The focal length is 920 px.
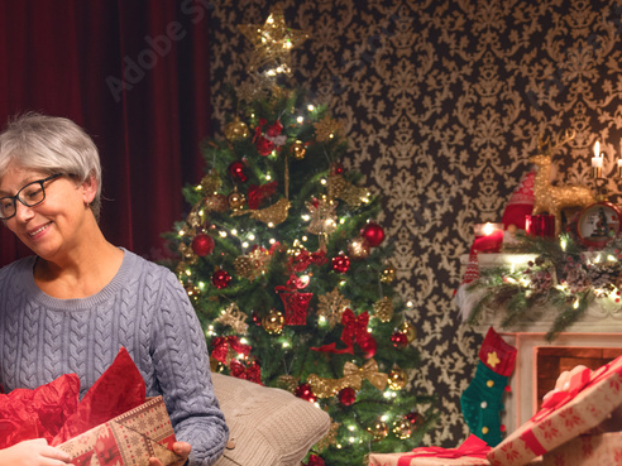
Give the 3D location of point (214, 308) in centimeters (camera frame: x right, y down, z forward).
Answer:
(-42, 33, 391)

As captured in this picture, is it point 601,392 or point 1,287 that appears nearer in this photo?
point 601,392

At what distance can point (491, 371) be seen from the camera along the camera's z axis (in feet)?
13.7

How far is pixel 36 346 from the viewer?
2263 millimetres

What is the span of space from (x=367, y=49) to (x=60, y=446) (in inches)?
148

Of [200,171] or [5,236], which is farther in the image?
[200,171]

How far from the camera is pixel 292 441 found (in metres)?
2.83

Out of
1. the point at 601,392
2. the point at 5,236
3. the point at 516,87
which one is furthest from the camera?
the point at 516,87

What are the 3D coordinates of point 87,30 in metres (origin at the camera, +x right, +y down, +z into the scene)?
(-1.08, -0.97, 4.43)

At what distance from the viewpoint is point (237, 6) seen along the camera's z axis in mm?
5451

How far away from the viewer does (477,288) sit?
4066 millimetres

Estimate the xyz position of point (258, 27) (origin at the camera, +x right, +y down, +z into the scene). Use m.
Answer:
(-0.24, -0.91, 4.11)

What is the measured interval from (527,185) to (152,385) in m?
2.60

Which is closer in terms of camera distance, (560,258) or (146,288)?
(146,288)

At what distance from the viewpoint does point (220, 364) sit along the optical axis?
383cm

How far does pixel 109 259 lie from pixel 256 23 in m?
3.26

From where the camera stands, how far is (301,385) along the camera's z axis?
3.93 metres

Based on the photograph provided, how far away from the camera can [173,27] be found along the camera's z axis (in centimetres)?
502

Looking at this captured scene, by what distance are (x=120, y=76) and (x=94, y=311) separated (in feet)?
8.26

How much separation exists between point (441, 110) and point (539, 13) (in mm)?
662

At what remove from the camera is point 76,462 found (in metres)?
1.70

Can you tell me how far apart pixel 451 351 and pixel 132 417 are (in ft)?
10.6

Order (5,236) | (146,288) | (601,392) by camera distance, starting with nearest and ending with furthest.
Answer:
(601,392)
(146,288)
(5,236)
